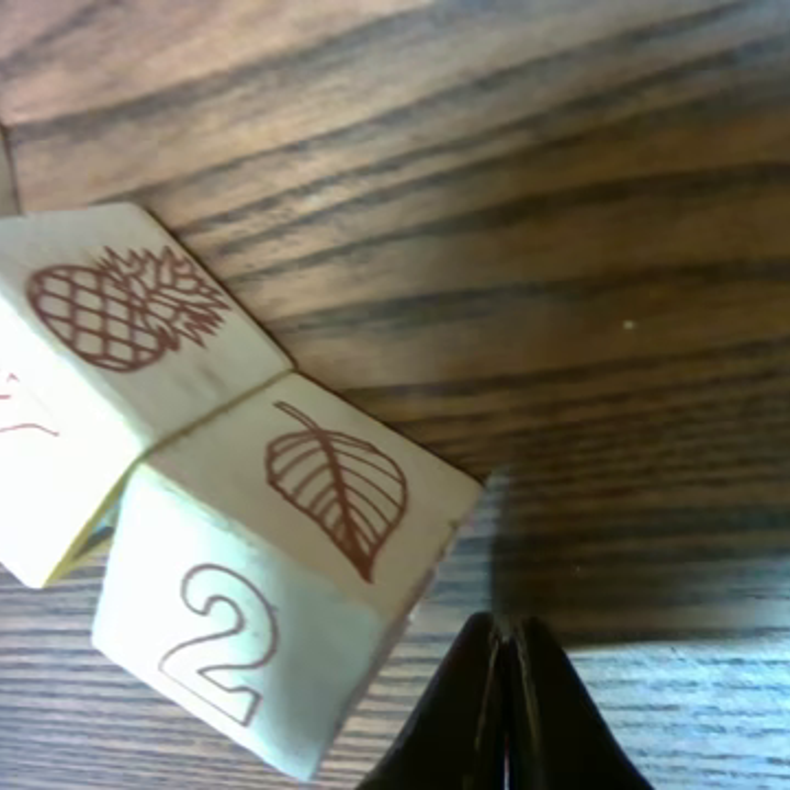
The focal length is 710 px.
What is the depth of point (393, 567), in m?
0.075
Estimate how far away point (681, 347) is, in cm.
8.0
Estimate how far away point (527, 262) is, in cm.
8.2
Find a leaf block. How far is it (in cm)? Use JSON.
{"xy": [281, 573], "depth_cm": 6.9}
